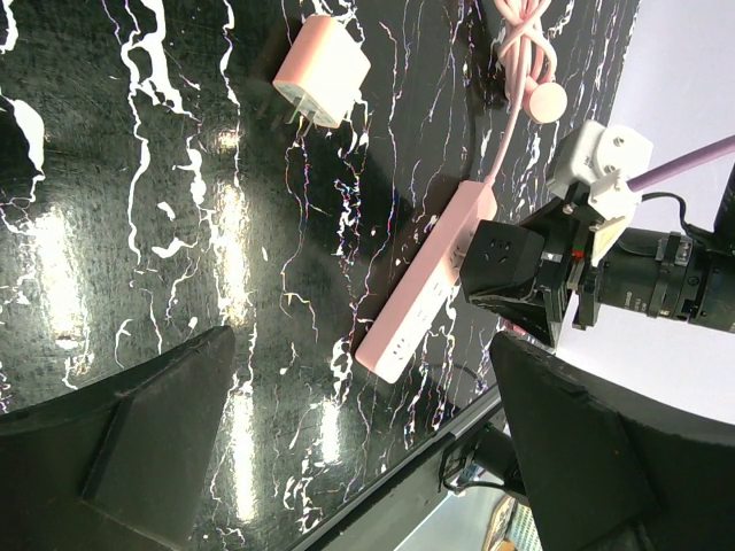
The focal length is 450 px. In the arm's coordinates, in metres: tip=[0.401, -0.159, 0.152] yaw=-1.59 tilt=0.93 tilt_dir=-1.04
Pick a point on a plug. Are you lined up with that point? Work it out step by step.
Plug: at (319, 77)
Where the gripper would land if lowered vertically: (166, 241)
Error right in the picture ≈ 0.083 m
Error up in the picture ≈ 0.079 m
Picture right, in the arm's axes = (cos(yaw), sin(yaw)) = (cos(-1.59), sin(-1.59)) = (-0.019, -1.000)
Picture up, in the arm's axes = (-sin(yaw), cos(yaw)) = (1.000, -0.019)
Move = error right · picture right + error up · picture up = 0.083 · (-0.019, -1.000) + 0.079 · (1.000, -0.019) = (0.077, -0.085) m
Goal = tip + move = (0.401, -0.159) + (0.077, -0.085) = (0.478, -0.244) m
Length of the move = √(0.077² + (-0.085)²) = 0.115 m
Lined up (within 0.02 m)? 0.115 ≥ 0.02, so no
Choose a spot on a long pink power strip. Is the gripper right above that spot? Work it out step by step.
Long pink power strip: at (404, 320)
Where the gripper would land if lowered vertically: (166, 241)
Error right in the picture ≈ 0.175 m
Error up in the picture ≈ -0.111 m
Picture right, in the arm's axes = (cos(yaw), sin(yaw)) = (cos(-1.59), sin(-1.59)) = (-0.019, -1.000)
Picture up, in the arm's axes = (-sin(yaw), cos(yaw)) = (1.000, -0.019)
Move = error right · picture right + error up · picture up = 0.175 · (-0.019, -1.000) + (-0.111) · (1.000, -0.019) = (-0.114, -0.173) m
Goal = tip + move = (0.401, -0.159) + (-0.114, -0.173) = (0.287, -0.332) m
Length of the move = √((-0.114)² + (-0.173)²) = 0.207 m
Lined up (within 0.02 m)? 0.207 ≥ 0.02, so no
